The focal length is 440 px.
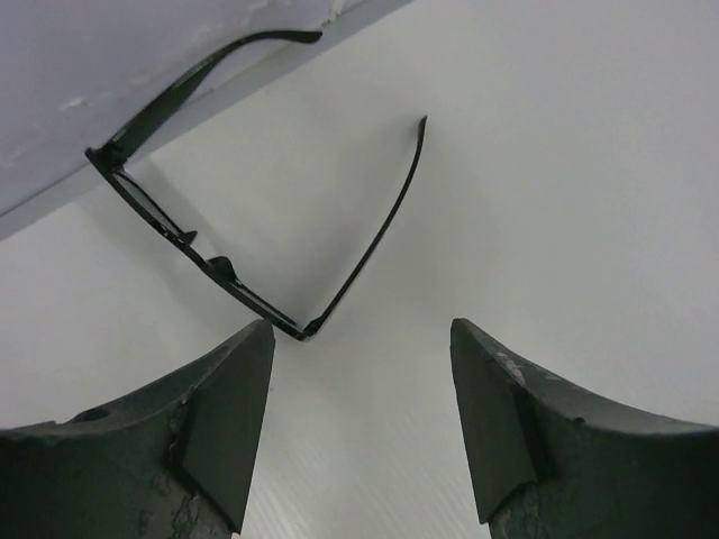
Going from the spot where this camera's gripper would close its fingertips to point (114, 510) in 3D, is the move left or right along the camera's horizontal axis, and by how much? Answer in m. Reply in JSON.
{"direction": "left", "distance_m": 0.031}

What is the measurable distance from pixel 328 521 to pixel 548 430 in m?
0.193

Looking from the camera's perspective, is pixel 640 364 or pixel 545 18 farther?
pixel 545 18

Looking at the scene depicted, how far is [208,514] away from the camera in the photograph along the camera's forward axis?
0.281 feet

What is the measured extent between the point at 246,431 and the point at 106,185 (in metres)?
0.204

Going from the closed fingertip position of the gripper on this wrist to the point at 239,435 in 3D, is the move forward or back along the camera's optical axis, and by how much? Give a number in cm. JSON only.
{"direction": "back", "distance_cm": 4.3}

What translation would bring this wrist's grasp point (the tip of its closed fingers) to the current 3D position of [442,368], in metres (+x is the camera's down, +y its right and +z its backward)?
(0.035, 0.043, -0.089)

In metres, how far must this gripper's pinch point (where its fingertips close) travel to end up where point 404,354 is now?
0.097

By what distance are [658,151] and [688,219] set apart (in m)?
0.045

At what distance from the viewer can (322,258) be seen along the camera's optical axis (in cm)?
24.7

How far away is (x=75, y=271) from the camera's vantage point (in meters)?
0.242

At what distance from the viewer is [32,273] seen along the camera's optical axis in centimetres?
24.1

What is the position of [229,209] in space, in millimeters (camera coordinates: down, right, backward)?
(-34, -78, -250)

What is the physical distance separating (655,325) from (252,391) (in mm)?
232

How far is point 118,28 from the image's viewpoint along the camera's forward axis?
209 millimetres

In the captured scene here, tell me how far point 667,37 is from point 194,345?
34.5 cm

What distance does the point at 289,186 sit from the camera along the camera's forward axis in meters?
0.254

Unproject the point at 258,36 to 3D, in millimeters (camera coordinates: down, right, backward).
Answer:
(-136, -63, -255)

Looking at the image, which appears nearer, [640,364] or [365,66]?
[640,364]

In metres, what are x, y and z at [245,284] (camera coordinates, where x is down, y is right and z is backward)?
(0.009, -0.067, -0.243)

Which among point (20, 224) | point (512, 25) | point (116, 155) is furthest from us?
point (512, 25)

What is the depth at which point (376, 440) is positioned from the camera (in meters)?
0.231

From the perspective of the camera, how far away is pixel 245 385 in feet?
0.365

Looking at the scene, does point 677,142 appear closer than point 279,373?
No

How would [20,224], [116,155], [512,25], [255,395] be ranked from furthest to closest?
[512,25] > [20,224] > [116,155] > [255,395]

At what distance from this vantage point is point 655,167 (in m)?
0.262

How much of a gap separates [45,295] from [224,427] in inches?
8.13
